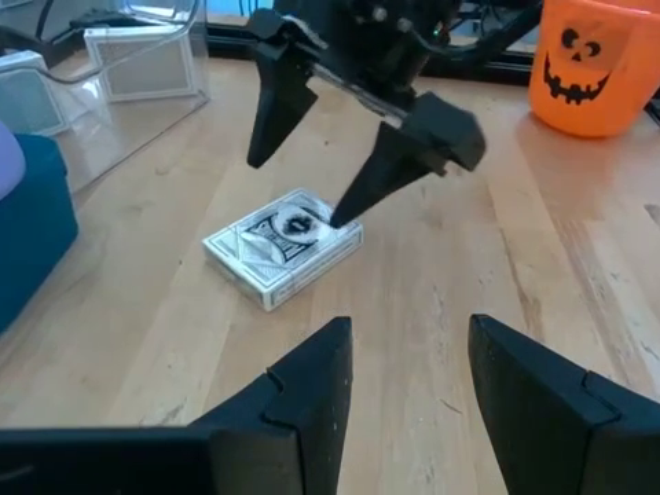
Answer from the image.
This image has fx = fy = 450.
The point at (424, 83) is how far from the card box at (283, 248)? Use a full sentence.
From the card box at (283, 248) to the point at (424, 83) it is 0.363 meters.

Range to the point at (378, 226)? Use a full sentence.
By my estimate, the point at (378, 226) is 0.349 meters from the camera.

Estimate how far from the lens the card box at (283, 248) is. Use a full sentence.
Relative to the camera, the card box at (283, 248) sits at a depth of 0.302 meters.

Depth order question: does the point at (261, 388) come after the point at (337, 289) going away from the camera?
No

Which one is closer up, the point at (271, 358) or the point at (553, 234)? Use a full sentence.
Between the point at (271, 358) and the point at (553, 234), the lens is nearest to the point at (271, 358).

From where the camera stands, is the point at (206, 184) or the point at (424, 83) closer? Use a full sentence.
The point at (206, 184) and the point at (424, 83) differ in depth, and the closer of them is the point at (206, 184).

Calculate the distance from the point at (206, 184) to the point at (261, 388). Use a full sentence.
As the crow flies, the point at (206, 184) to the point at (261, 388) is 0.336 meters.

